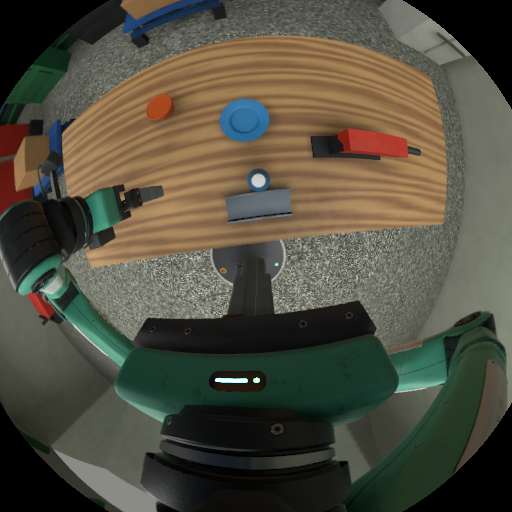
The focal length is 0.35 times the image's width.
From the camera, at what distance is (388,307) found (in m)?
1.92

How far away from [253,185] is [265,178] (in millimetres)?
33

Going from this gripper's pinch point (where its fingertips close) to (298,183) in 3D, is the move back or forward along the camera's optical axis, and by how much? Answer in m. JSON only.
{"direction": "forward", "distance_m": 0.390}

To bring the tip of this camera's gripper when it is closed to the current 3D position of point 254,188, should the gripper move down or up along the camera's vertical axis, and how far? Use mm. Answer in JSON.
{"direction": "up", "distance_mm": 175}

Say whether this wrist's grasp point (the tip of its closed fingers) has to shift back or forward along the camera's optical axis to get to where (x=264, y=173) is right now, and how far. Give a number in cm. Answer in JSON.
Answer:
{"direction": "forward", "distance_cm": 22.8}

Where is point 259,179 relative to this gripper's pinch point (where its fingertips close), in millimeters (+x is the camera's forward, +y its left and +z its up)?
(188, -8, 173)

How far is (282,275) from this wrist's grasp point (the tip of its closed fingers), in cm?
156.7

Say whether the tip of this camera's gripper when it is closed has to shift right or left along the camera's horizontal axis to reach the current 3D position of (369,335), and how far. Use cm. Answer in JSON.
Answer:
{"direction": "right", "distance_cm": 4.5}

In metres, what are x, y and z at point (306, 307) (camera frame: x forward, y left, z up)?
(1.879, -0.565, -0.576)

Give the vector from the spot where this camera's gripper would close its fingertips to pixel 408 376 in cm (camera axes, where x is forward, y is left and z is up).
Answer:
(0.3, -25.4, -18.9)

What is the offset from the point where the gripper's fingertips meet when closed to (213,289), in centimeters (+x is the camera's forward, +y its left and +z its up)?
(162.5, 44.1, -33.7)

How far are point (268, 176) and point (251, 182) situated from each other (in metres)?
0.05

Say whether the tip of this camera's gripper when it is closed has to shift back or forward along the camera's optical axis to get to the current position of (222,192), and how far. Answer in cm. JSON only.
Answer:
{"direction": "forward", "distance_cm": 40.8}

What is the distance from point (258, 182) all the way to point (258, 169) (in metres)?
0.07

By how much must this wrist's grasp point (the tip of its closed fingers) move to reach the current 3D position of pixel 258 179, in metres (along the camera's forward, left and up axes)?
(0.188, -0.006, 0.173)

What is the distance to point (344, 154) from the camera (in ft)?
1.56

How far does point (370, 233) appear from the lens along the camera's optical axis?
148.8 centimetres

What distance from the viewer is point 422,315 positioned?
6.784 feet

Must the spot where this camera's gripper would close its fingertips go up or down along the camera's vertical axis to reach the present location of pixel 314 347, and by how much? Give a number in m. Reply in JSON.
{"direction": "down", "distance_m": 0.023}

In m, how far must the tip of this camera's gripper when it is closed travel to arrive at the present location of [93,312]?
0.48
